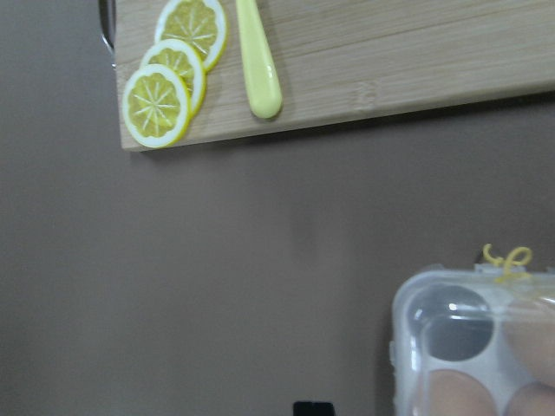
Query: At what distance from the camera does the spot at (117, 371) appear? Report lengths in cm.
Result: Relative to the camera, the spot at (117, 371) sits at a depth of 33.6cm.
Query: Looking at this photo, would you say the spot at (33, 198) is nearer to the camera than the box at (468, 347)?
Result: No.
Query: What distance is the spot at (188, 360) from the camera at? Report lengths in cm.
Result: The distance from the camera to the spot at (188, 360) is 30.8cm.
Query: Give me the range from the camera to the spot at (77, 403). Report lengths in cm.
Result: The spot at (77, 403) is at a depth of 35.6cm.
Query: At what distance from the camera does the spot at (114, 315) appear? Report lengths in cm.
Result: The depth of the spot at (114, 315) is 33.6cm.
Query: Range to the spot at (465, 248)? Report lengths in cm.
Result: Measured from the camera, the spot at (465, 248) is 23.0cm away.
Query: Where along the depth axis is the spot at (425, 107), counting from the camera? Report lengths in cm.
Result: The picture puts the spot at (425, 107) at a depth of 22.7cm.
